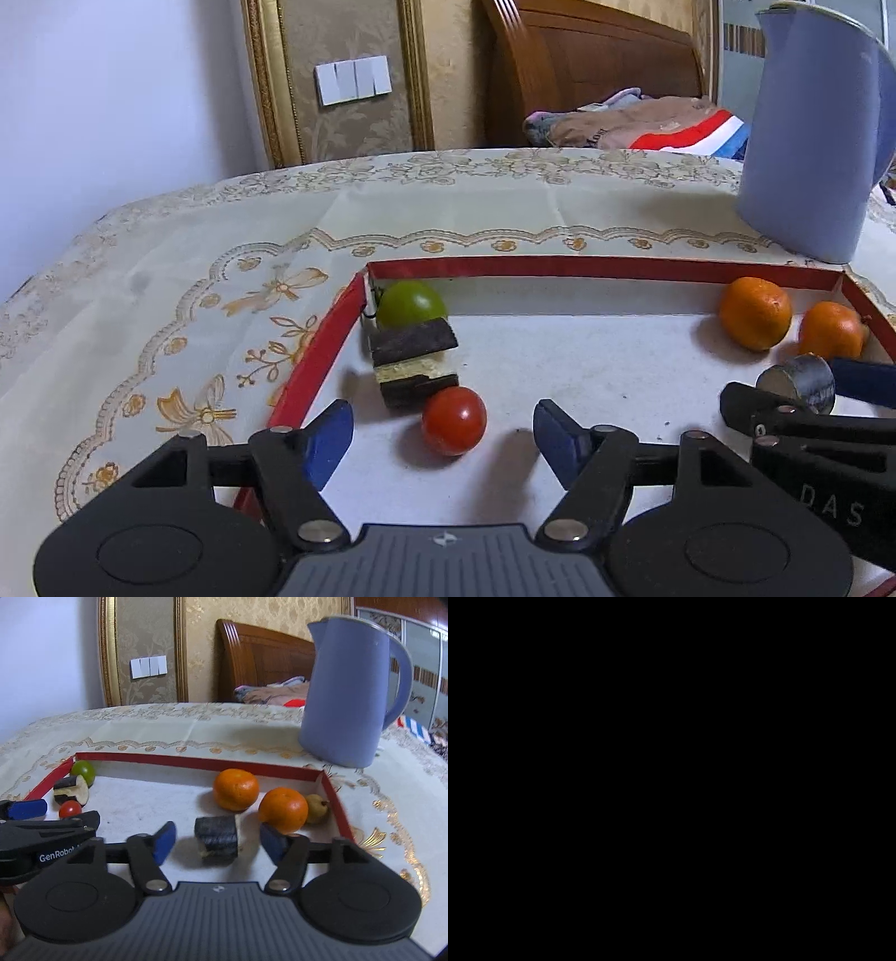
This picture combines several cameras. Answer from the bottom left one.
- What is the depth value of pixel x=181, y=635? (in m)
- around 0.836 m
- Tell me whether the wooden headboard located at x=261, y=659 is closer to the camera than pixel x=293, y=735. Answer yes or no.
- no
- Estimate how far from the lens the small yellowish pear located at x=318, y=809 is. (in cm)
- around 17.7 cm
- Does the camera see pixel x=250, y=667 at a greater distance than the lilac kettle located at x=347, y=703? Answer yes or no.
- yes
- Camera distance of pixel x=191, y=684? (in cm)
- around 104.6 cm
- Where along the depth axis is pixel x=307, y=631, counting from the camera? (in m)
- around 1.463 m
